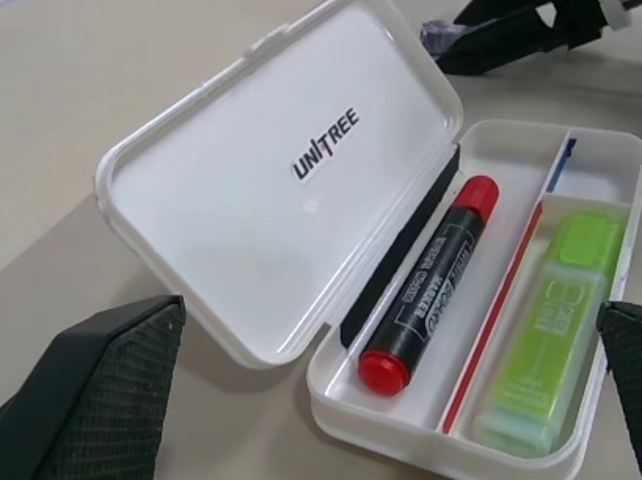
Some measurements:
dist the red marker seen at 430,286 to the lime-green marker seen at 550,327? Tell me briefly.
Answer:
Roughly 45mm in a straight line.
width of the red marker seen at 430,286? Tell me briefly.
Answer:
It's about 17mm across.
depth of the red marker seen at 430,286
Tell me briefly.
Answer:
228mm from the camera.
what depth is the lime-green marker seen at 550,327 at
Tell me briefly.
Answer:
About 206mm.
